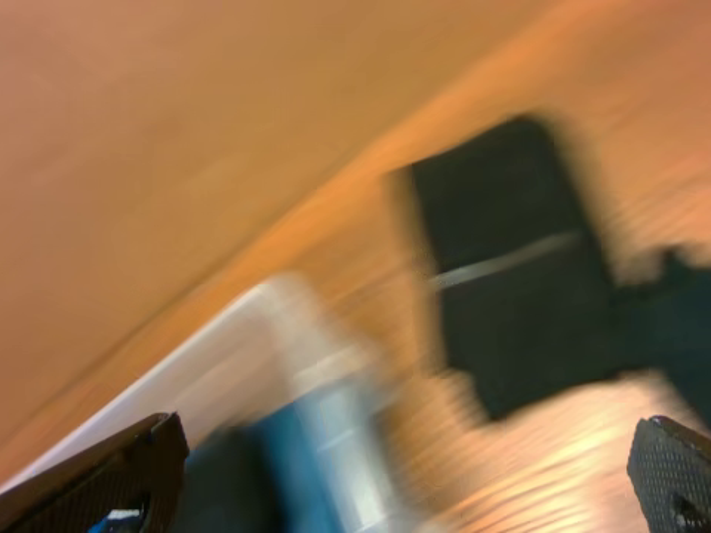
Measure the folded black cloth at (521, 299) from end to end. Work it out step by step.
True size ≈ 21.9 cm
Opposite edges: (463, 145), (556, 391)
Apparent size = sqrt((556 - 463)^2 + (391 - 145)^2) = 263 px
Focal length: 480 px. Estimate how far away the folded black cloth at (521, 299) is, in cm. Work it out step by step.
Distance from the camera = focal length * true size / apparent size = 480 * 21.9 / 263 = 40.0 cm
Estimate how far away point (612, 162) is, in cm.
40.9
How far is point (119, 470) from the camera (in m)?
0.074
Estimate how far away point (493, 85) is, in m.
0.499
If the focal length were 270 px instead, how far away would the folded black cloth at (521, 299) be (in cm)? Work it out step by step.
Distance from the camera = focal length * true size / apparent size = 270 * 21.9 / 263 = 22.5 cm
